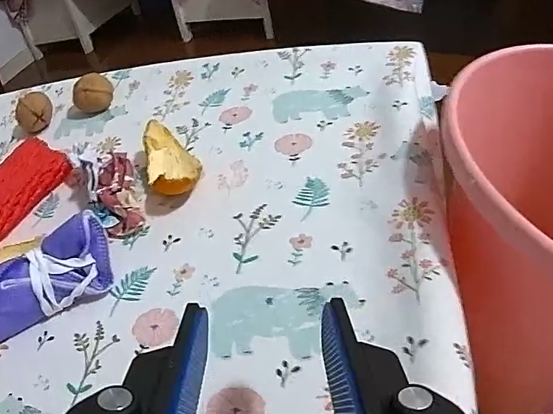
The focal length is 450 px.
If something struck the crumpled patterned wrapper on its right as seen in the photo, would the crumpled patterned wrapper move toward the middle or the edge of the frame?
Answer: The edge.
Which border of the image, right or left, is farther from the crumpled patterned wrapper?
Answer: Right.
